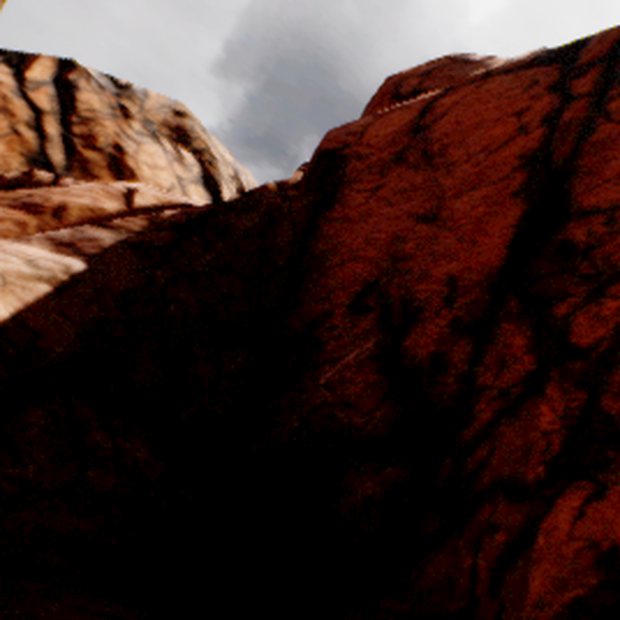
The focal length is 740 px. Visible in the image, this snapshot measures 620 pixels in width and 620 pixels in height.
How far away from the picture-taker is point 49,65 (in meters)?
37.5

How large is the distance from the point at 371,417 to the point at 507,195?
397 cm

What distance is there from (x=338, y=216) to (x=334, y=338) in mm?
2641

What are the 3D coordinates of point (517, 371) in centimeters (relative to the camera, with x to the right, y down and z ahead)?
(248, 75, 896)

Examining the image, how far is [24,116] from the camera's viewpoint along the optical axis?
113 feet

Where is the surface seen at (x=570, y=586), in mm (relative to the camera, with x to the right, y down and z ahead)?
(2365, 2528, 6727)

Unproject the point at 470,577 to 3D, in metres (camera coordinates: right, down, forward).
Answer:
(1.63, 2.73, 7.48)

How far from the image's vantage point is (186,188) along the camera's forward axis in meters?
38.5

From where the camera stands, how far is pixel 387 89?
1808 cm

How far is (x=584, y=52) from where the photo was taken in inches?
514

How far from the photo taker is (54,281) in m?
9.41

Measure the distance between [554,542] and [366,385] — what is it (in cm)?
381

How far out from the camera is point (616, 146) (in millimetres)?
10582

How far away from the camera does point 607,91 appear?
1179cm

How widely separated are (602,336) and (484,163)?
434 centimetres

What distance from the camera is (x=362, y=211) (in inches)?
500

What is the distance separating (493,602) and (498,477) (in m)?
1.45
